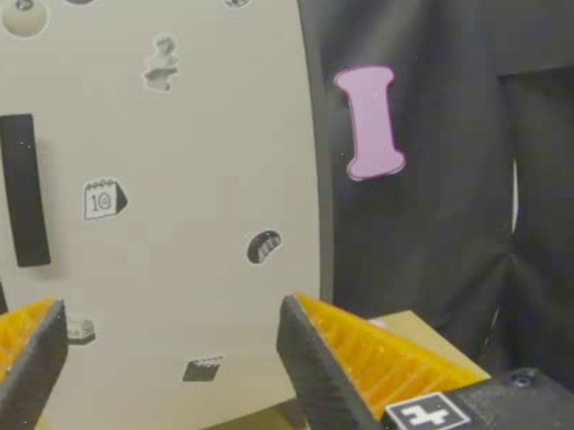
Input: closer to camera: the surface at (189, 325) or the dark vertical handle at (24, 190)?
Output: the dark vertical handle at (24, 190)
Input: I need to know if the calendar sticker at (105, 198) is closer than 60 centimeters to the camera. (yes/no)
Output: yes
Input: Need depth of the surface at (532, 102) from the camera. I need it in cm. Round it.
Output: about 108 centimeters
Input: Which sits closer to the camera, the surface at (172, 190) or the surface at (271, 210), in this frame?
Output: the surface at (172, 190)
